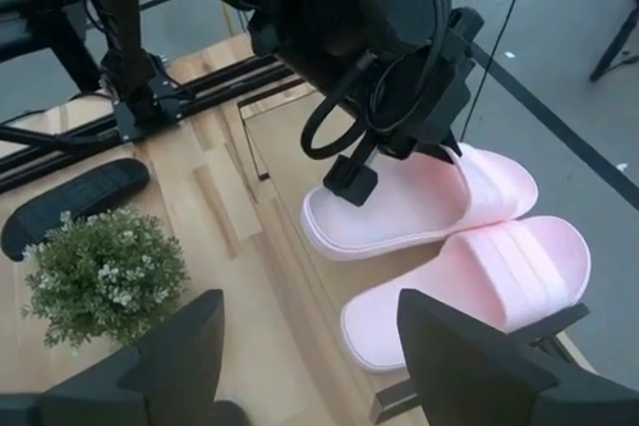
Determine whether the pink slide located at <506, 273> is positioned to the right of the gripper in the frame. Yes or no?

Yes.

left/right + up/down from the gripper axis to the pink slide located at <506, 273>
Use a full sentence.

To center the pink slide located at <506, 273> on the tool axis, the gripper moves 18.7 cm right and 10.2 cm down.

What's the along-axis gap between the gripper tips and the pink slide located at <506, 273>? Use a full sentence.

In the gripper's forward direction, the gap from the tips to the pink slide located at <506, 273> measures 22.3 cm.

